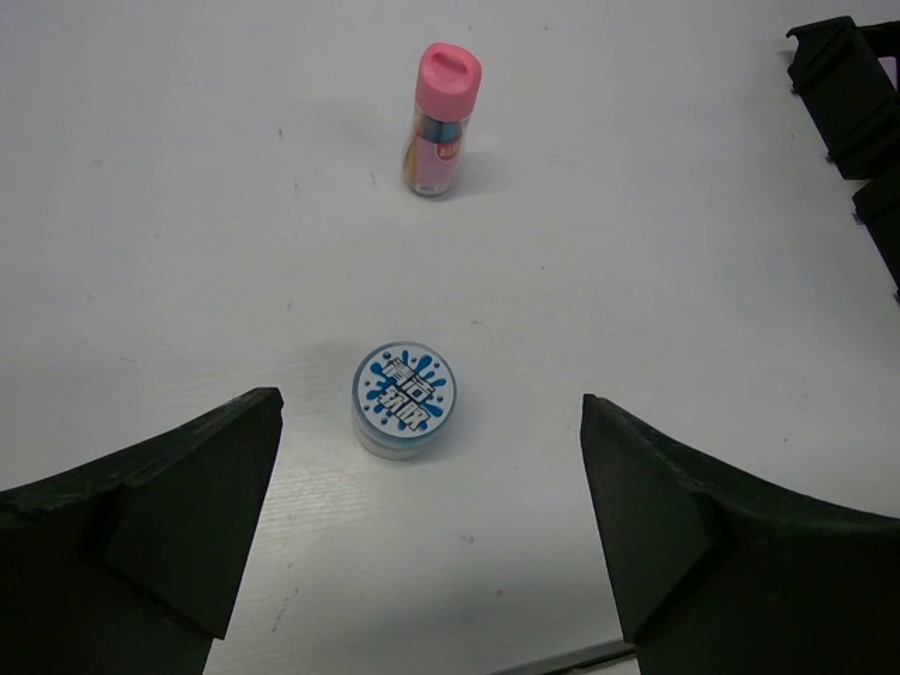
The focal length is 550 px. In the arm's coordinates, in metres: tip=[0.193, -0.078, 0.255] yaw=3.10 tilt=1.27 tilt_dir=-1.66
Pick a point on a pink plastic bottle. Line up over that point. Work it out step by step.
Pink plastic bottle: pixel (447, 83)
Where the gripper would land: (378, 501)
Error right in the picture ≈ 0.024 m
Error up in the picture ≈ 0.248 m
Picture right, in the arm's axes = (cos(yaw), sin(yaw)) = (cos(3.10), sin(3.10)) = (-0.999, 0.042)
Picture up, in the arm's axes = (-sin(yaw), cos(yaw)) = (-0.042, -0.999)
Move = error right × picture right + error up × picture up = 0.024 × (-0.999, 0.042) + 0.248 × (-0.042, -0.999) = (-0.034, -0.247) m
Target = tip + move = (0.193, -0.078) + (-0.034, -0.247) = (0.159, -0.325) m
Distance to move = √((-0.034)² + (-0.247)²) = 0.249 m
Lined up already (within 0.02 m)? 0.249 ≥ 0.02, so no
